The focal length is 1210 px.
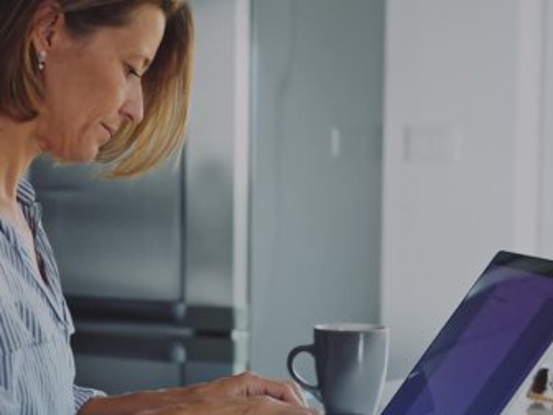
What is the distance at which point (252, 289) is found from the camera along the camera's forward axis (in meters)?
2.81

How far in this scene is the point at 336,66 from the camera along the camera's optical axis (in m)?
2.91

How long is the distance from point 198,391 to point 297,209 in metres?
1.55

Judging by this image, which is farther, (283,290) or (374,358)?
(283,290)

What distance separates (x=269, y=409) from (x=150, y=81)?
0.60m

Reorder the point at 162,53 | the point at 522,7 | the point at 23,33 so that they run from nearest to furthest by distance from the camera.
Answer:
1. the point at 23,33
2. the point at 162,53
3. the point at 522,7

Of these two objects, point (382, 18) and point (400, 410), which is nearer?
point (400, 410)

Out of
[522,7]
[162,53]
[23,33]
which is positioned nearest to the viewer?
[23,33]

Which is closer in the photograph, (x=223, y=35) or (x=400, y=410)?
(x=400, y=410)

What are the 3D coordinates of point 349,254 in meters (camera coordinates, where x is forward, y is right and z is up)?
(2.92, 0.17, -0.11)

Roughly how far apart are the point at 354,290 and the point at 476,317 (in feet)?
5.28

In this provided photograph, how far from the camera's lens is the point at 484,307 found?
1.30 m

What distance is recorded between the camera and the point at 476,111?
105 inches

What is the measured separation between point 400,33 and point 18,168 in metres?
1.54

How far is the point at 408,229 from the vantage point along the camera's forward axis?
2.74 meters

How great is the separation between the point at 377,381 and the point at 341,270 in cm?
148

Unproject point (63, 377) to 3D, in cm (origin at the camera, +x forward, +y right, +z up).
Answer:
(127, -22, -18)

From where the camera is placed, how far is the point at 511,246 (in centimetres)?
266

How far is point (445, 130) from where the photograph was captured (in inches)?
106

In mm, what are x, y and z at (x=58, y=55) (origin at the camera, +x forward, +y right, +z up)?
(1272, -231, 161)

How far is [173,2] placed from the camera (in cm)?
138

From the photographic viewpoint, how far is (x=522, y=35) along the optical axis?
8.70 feet

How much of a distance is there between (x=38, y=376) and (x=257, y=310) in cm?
165
